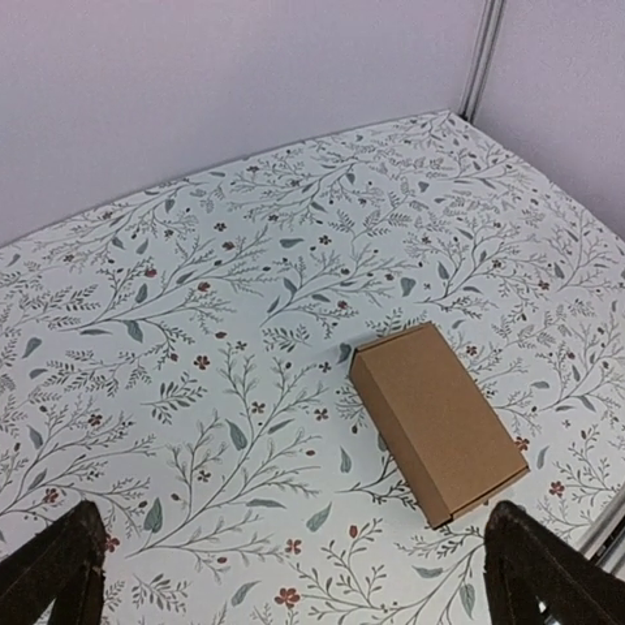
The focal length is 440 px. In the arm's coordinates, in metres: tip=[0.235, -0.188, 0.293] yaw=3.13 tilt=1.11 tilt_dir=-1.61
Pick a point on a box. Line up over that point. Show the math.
Box: at (452, 448)
Spot straight below the gripper: (273, 588)
Gap right in the picture: about 0.150 m
Gap up in the picture: about 0.111 m
Picture right, in the arm's axes = (cos(yaw), sin(yaw)) = (cos(3.13), sin(3.13)) = (-1.000, 0.012)
Picture up, in the arm's axes = (-sin(yaw), cos(yaw)) = (-0.012, -1.000)
Move = gap right * picture right + gap up * picture up = 0.150 * (-1.000, 0.012) + 0.111 * (-0.012, -1.000) = (-0.151, -0.109) m
New position = tip + move = (0.235, -0.188) + (-0.151, -0.109) = (0.084, -0.297) m
Distance to move = sqrt((-0.151)^2 + (-0.109)^2) = 0.186 m
Lined up to begin with (within 0.02 m)? 0.186 >= 0.02, so no
